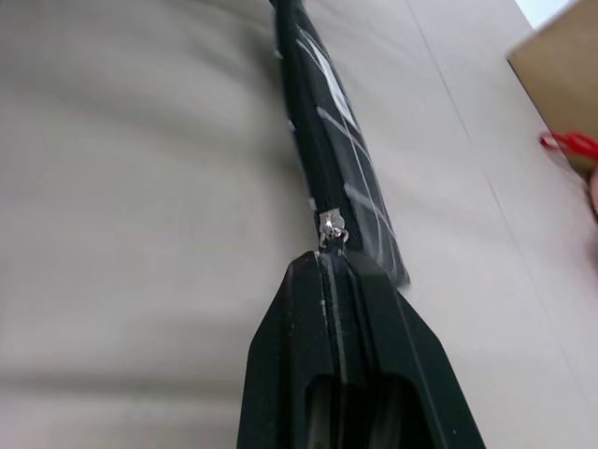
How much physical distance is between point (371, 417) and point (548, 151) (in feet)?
1.886

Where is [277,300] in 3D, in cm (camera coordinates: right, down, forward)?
(-0.3, 1.5, 7.3)

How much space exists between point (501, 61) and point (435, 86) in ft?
0.885

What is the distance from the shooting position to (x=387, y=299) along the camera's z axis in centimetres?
6.8

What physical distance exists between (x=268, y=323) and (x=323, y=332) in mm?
12

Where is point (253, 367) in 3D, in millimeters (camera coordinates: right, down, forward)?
(-7, 24, 61)

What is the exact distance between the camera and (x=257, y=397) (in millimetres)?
57

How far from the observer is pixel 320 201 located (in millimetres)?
129

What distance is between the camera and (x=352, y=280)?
0.237 feet

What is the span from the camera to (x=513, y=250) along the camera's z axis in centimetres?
34.6

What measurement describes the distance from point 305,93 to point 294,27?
0.052 metres

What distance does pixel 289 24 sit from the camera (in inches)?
7.36

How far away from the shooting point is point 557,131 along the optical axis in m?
0.512

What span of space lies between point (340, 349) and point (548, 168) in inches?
21.32

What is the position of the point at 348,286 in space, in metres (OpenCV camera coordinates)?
(0.011, 0.012, 0.072)

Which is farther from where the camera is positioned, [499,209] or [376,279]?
[499,209]

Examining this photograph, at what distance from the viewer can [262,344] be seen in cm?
6.4

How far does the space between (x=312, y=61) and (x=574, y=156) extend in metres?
0.487

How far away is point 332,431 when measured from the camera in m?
0.060
